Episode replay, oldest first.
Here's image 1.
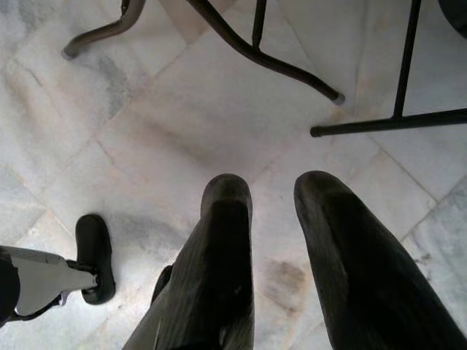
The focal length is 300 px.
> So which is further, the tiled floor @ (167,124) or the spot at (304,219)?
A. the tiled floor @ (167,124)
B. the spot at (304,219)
A
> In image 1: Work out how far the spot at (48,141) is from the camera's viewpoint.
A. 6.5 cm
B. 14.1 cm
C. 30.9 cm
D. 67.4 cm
D
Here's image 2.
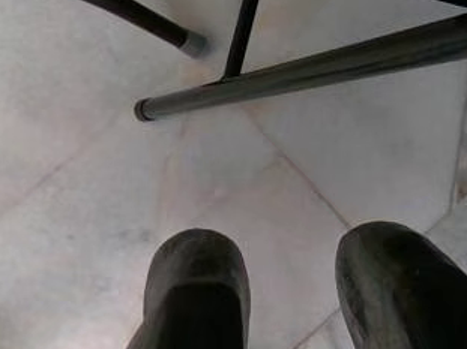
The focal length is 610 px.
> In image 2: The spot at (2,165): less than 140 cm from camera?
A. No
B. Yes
B
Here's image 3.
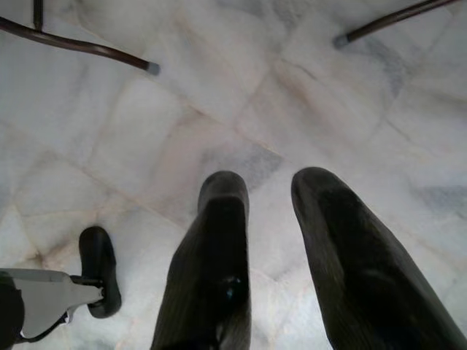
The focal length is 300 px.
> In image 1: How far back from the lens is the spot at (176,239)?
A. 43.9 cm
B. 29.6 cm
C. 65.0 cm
C
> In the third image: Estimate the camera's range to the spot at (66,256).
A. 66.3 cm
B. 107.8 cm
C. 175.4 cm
A
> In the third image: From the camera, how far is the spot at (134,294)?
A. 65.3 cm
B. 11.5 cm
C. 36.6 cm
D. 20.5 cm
A
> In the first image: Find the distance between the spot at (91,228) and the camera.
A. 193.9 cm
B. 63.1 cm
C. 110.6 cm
B
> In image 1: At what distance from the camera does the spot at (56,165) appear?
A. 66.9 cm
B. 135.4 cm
A
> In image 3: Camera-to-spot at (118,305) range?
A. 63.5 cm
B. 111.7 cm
A
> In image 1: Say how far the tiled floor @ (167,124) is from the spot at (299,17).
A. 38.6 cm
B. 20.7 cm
A
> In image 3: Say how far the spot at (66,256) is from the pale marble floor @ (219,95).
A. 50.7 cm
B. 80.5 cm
A
